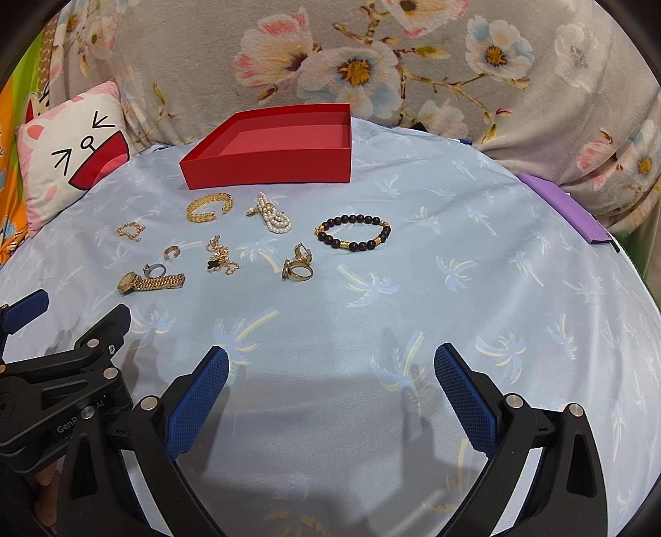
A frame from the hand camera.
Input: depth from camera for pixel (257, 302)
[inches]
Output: 7.0 inches
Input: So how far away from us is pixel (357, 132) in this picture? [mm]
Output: 442 millimetres
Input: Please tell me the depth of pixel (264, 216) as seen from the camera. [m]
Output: 0.251 metres
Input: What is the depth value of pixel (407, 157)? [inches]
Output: 14.9 inches
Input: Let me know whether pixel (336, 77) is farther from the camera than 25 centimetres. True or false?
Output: True
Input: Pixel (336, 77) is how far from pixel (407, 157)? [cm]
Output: 24.8 centimetres
